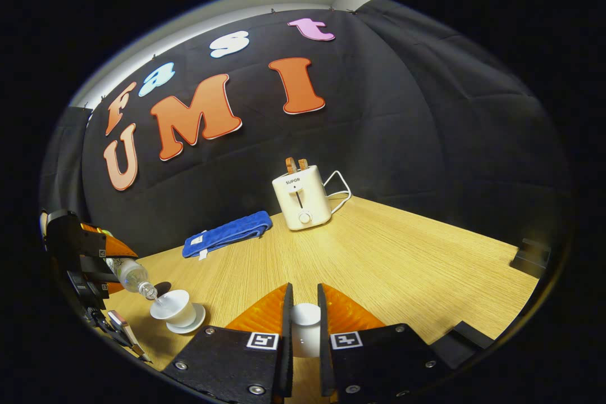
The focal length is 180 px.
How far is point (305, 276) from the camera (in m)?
0.258
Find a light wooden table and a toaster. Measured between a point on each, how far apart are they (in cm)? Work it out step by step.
Light wooden table: at (391, 264), depth ≈ 21.3 cm
Toaster: at (302, 196), depth ≈ 44.1 cm
Gap across the image ≈ 17.0 cm
Depth gap = 44.1 - 21.3 = 22.8 cm
Distance = √(gap across the image² + depth gap²) = √(17.0² + 22.8²) = 28.4 cm
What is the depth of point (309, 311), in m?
0.097
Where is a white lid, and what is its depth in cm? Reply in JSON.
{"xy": [305, 328], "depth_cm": 7.9}
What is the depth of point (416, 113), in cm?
48.9
